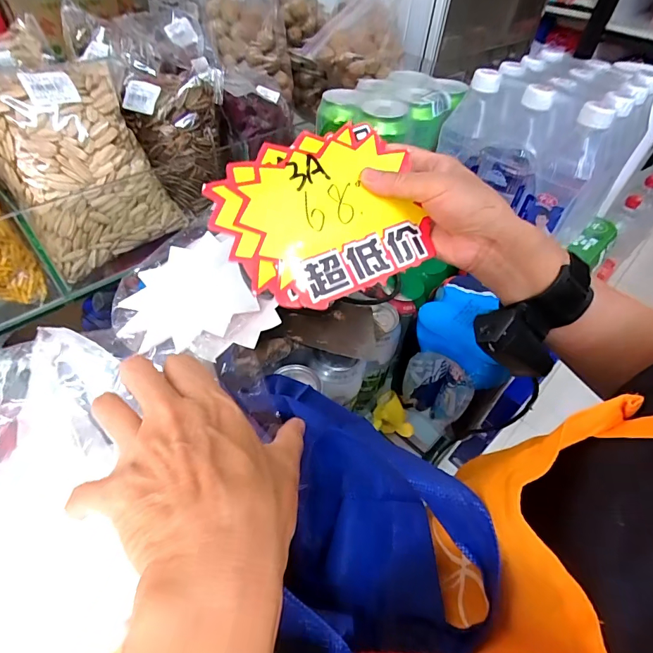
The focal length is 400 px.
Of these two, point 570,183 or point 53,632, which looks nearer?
point 53,632

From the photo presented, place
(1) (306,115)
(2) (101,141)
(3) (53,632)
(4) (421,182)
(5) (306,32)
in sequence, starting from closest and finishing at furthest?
(3) (53,632) → (4) (421,182) → (2) (101,141) → (5) (306,32) → (1) (306,115)

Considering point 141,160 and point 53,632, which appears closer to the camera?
point 53,632

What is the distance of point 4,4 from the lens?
125.7 cm

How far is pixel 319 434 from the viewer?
276 mm

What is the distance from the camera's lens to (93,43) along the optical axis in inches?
18.49

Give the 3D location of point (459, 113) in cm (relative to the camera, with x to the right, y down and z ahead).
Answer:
(15.4, -24.6, 45.9)

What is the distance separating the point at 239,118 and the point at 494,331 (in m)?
0.38

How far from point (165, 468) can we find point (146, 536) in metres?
0.03

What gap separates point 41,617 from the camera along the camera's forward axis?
0.21m

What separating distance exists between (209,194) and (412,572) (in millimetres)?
293

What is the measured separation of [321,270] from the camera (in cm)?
29.5

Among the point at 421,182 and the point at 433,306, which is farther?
the point at 433,306

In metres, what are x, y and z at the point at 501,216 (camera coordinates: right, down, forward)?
(0.125, -0.079, 0.284)

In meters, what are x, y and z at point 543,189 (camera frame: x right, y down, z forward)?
(0.235, -0.148, 0.430)

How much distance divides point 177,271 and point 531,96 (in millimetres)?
399

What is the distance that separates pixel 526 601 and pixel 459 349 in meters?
0.28

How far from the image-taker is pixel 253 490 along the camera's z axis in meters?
0.18

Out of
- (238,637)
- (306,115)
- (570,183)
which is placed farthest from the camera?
(306,115)

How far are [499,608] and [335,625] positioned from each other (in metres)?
0.08

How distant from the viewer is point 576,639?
6.33 inches

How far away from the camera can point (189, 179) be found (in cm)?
45.4

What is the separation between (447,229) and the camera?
11.88 inches
